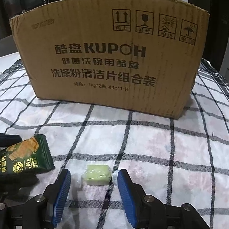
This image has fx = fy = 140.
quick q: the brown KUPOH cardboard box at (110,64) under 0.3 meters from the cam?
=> Yes
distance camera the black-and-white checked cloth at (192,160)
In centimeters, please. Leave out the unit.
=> 14.0
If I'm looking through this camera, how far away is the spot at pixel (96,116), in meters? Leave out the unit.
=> 0.185
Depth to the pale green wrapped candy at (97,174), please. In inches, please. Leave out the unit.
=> 4.7
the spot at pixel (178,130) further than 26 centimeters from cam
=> No
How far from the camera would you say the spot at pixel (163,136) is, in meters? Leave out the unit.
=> 0.164
